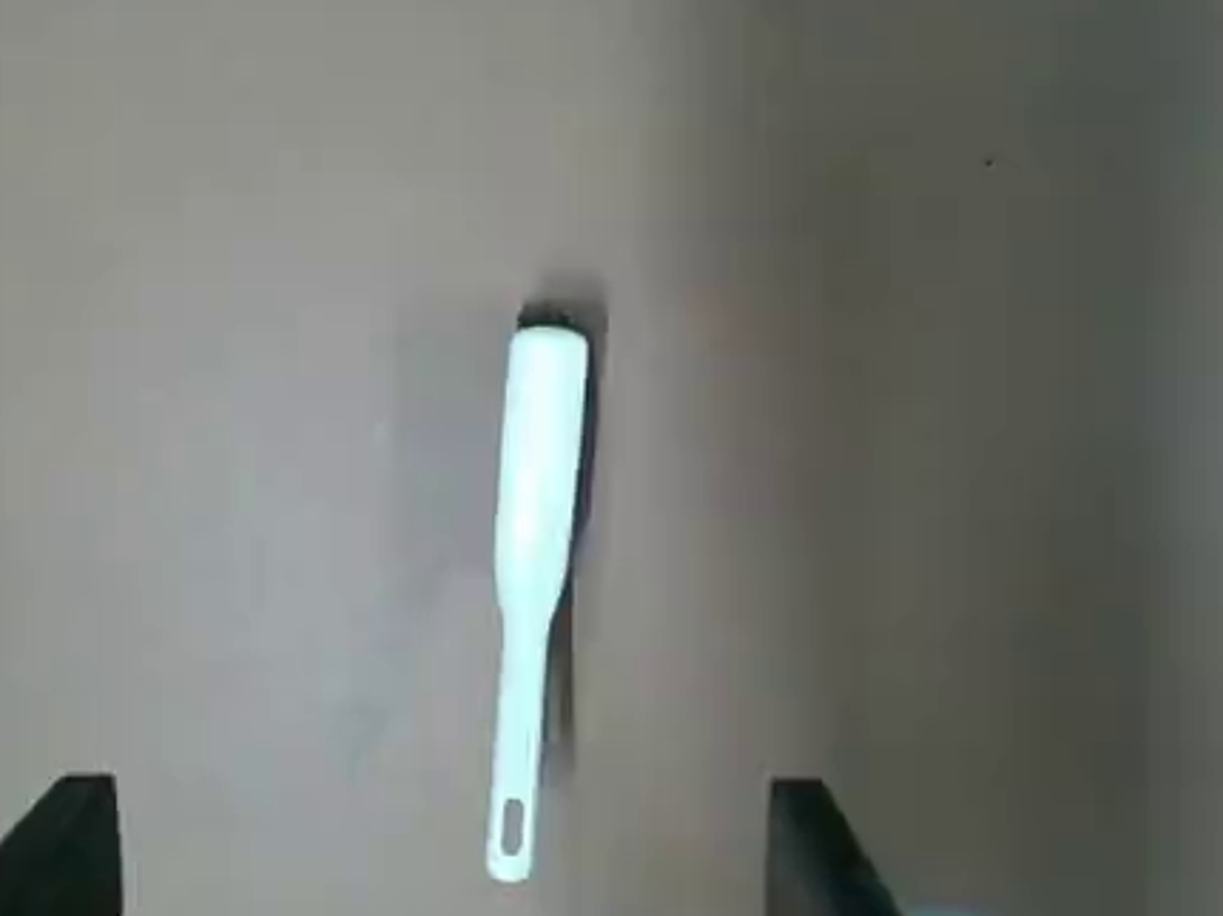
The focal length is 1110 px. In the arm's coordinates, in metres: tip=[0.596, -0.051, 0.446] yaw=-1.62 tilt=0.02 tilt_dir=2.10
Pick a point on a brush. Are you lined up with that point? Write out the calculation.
Brush: at (533, 598)
Where the gripper would land: (517, 431)
Offset right in the image ≈ 0.008 m
Offset up in the image ≈ -0.085 m
Image right, in the arm's axes = (cos(yaw), sin(yaw)) = (cos(-1.62), sin(-1.62)) = (-0.049, -0.999)
Image up, in the arm's axes = (-sin(yaw), cos(yaw)) = (0.999, -0.049)
Move = offset right × image right + offset up × image up = 0.008 × (-0.049, -0.999) + (-0.085) × (0.999, -0.049) = (-0.085, -0.004) m
Target = tip + move = (0.596, -0.051) + (-0.085, -0.004) = (0.511, -0.055) m
Distance to move = √((-0.085)² + (-0.004)²) = 0.085 m
Lined up (within 0.02 m)? 0.085 ≥ 0.02, so no
